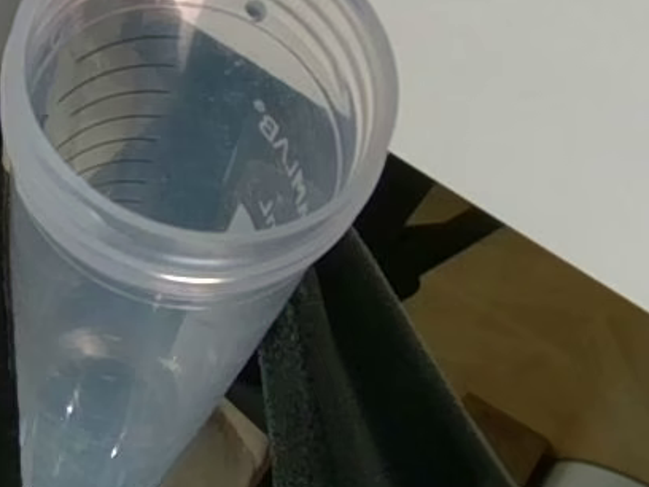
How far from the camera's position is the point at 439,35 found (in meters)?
0.329

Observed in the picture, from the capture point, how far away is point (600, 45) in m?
0.300

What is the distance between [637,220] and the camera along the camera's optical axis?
1.164ft

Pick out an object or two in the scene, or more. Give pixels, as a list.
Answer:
- clear tube [180, 193]

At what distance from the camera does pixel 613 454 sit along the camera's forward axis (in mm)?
2169

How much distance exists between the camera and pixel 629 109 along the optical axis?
316mm

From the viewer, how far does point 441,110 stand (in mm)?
359

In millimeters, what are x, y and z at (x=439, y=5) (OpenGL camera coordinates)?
(31, 70, -319)

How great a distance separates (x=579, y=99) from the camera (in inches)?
12.66

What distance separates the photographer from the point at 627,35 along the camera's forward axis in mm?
293
